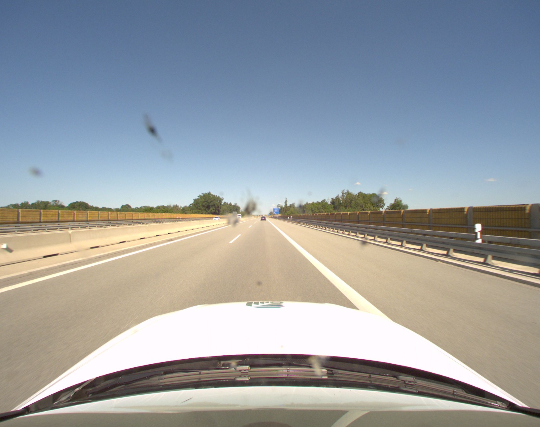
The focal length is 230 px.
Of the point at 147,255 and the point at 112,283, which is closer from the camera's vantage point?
the point at 112,283

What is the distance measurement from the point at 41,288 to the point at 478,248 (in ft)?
36.8

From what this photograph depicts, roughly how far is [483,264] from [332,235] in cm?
1112

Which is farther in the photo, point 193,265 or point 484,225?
point 484,225

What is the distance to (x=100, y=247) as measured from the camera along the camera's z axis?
10011mm

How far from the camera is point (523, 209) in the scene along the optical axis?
23.3 ft

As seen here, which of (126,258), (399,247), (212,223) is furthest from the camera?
(212,223)

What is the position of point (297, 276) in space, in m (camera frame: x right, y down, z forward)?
(0.68, 1.56, 5.81)

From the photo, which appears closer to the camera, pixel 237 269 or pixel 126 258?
pixel 237 269

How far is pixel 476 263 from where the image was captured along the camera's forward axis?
6.80m

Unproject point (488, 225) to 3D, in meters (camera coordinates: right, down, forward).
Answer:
(7.50, 0.40, 8.16)

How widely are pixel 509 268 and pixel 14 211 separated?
32.0 meters

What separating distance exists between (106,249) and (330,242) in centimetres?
1090

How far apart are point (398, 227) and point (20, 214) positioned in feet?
99.6

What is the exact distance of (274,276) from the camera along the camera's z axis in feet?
19.1

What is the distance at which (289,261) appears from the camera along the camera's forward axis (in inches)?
303

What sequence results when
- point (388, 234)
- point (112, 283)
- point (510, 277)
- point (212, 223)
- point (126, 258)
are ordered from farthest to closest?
1. point (212, 223)
2. point (388, 234)
3. point (126, 258)
4. point (510, 277)
5. point (112, 283)

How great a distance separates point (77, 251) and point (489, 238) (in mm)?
14088

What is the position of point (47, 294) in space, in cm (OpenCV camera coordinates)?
(-450, 161, 447)

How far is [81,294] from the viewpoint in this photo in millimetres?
4424

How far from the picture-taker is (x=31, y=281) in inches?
211

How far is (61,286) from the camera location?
4.94 metres

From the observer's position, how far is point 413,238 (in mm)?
9846
